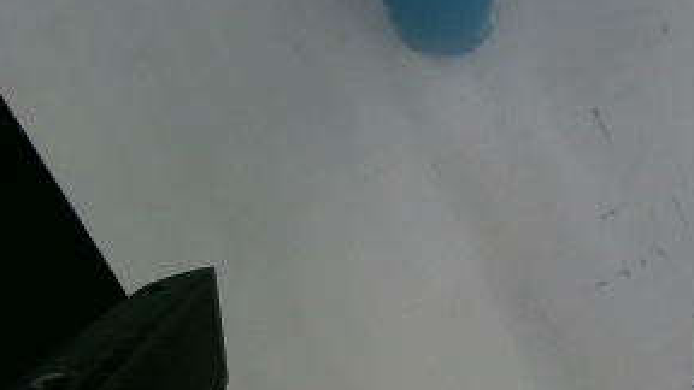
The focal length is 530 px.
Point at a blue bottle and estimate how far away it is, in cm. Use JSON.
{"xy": [439, 1], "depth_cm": 16.5}
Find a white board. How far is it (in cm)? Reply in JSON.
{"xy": [466, 217], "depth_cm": 23.9}
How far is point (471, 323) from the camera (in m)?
0.248
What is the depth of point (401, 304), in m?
0.249
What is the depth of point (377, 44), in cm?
22.9
